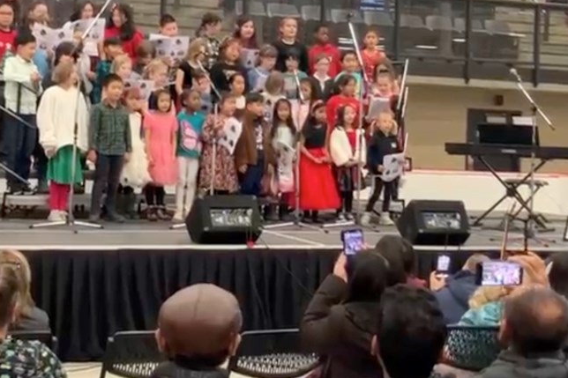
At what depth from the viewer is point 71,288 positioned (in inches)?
256

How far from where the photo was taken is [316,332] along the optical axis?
364 centimetres

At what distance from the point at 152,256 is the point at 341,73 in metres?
3.43

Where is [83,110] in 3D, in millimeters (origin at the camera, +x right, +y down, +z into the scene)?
(-1405, -551, 7992)

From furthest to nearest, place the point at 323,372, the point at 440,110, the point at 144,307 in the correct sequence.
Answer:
the point at 440,110 > the point at 144,307 > the point at 323,372

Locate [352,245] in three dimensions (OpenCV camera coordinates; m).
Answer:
(0.30, 0.25, 5.03)

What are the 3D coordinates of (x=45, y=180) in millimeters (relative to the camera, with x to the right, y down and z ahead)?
(-1772, -66, 8492)

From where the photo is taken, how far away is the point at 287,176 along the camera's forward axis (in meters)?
9.12

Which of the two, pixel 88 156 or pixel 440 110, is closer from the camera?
pixel 88 156

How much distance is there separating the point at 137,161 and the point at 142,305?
201 centimetres

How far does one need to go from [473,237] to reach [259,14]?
168 inches

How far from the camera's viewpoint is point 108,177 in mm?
8241

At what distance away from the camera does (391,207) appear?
9671mm

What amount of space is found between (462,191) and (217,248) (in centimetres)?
620

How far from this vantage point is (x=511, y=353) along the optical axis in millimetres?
2936

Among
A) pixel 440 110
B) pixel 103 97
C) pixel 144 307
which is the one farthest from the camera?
pixel 440 110

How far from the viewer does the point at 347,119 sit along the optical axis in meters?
9.13

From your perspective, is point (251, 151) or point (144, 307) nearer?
point (144, 307)

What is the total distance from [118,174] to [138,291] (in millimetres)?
1762

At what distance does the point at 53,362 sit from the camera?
10.1 ft

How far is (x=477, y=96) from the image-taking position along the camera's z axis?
14.3 metres

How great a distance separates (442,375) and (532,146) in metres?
6.88

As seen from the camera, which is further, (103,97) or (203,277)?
(103,97)
